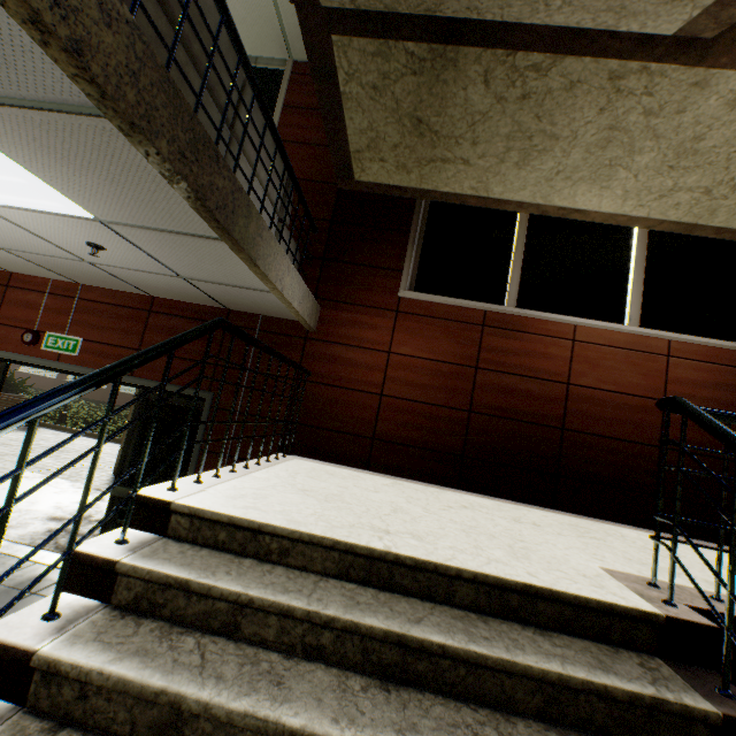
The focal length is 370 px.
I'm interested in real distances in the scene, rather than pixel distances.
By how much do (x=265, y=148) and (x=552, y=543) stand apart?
3.56 m

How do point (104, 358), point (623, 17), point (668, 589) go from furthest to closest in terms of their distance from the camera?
1. point (104, 358)
2. point (623, 17)
3. point (668, 589)

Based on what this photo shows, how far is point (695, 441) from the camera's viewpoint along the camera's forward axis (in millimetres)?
3885

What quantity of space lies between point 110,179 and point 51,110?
17.8 inches

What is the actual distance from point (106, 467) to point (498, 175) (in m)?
12.6

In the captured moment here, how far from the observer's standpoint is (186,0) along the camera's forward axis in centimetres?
184

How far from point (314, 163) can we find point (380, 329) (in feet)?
7.67

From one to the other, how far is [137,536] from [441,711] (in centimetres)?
147

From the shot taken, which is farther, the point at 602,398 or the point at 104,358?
the point at 104,358

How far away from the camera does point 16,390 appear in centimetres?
1686

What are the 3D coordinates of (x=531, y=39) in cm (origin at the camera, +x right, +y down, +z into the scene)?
(112, -225, 252)

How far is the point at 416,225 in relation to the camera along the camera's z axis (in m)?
4.45

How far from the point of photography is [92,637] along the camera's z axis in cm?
128

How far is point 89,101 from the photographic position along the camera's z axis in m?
1.39

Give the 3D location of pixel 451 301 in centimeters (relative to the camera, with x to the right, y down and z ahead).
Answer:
(95, -76, 421)

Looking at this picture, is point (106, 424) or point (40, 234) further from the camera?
point (40, 234)

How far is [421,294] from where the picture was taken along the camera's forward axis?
4227 millimetres

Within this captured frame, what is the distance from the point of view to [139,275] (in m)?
3.72

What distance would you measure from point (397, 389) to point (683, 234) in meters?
3.73

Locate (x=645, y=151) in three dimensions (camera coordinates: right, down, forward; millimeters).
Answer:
(2432, -1898, 3223)

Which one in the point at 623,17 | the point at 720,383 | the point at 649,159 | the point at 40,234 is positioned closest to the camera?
the point at 623,17

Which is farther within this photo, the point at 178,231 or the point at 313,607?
the point at 178,231

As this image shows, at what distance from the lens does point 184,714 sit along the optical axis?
1.13m
